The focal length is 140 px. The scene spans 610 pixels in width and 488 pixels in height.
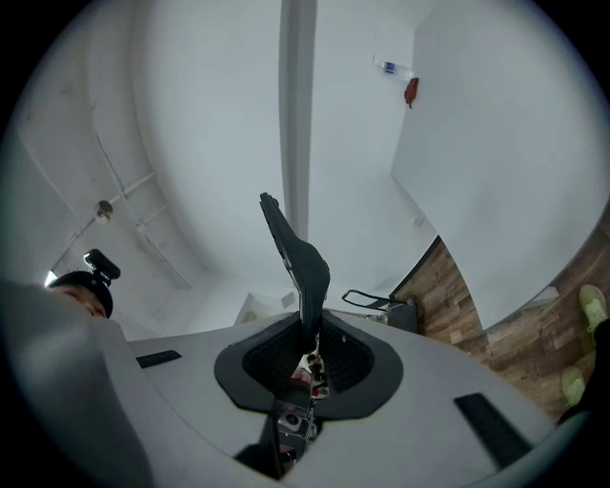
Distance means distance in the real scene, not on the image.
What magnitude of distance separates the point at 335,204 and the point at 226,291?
5.398ft

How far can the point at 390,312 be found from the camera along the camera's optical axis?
4.217ft

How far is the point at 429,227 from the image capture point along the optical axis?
3.179 ft

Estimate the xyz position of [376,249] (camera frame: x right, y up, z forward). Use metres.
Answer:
(0.618, -0.064, 1.224)

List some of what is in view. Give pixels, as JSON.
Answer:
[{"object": "calculator", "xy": [295, 254]}]

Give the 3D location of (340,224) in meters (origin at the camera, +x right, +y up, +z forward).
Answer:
(0.267, 0.142, 1.130)

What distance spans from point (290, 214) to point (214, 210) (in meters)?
0.667

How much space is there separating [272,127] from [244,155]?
25.3cm

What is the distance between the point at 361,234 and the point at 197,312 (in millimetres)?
2011

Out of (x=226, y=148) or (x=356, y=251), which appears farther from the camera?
(x=356, y=251)

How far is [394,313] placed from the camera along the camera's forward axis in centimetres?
123.0

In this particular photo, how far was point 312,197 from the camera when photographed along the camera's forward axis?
102.9 cm

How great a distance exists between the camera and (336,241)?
1.253 meters

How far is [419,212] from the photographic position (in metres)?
0.913

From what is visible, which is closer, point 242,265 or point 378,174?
point 378,174

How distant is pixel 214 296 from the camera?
61.60 inches

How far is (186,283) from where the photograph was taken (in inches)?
59.07

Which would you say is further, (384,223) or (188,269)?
(188,269)
